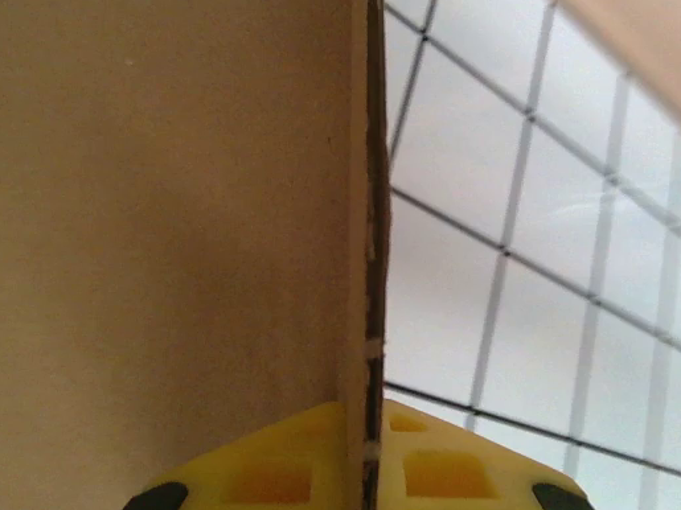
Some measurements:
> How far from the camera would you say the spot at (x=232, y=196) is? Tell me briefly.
Approximately 20.5 centimeters.
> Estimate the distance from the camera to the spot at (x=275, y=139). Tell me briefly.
I'd say 20.8 centimeters.
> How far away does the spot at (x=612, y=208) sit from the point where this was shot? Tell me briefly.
Roughly 39.8 centimeters from the viewpoint.
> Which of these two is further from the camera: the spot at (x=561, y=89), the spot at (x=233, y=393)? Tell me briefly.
The more distant is the spot at (x=561, y=89).
